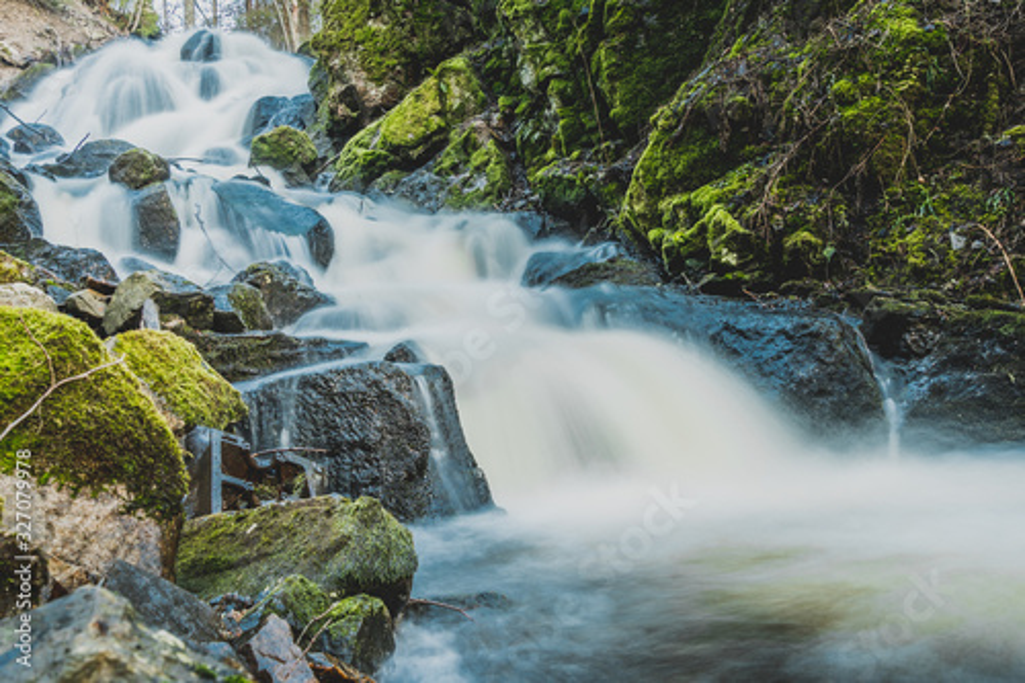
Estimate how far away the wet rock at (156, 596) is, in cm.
164.8
